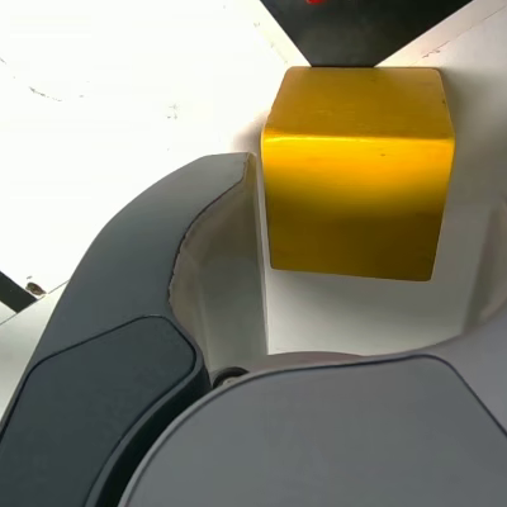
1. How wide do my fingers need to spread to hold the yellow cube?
39 millimetres
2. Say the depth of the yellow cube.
101 millimetres
